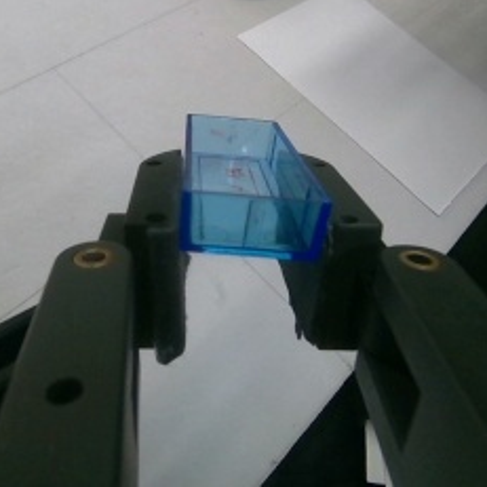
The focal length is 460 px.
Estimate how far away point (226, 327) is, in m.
0.186
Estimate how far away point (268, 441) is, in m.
0.169
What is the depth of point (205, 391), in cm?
17.3
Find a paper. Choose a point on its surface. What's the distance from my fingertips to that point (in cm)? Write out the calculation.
Where the fingertips would meet: at (220, 214), depth ≈ 10.8 cm
Paper: at (429, 123), depth ≈ 26.4 cm
Forward = object depth − fingertip depth = 26.4 − 10.8 = 15.6 cm
Right of the fingertips ≈ 12.8 cm
Down from the fingertips ≈ -6.0 cm
Straight-line distance = √(forward² + right² + down²) = √(15.6² + 12.8² + (-6.0)²) = 21.1 cm
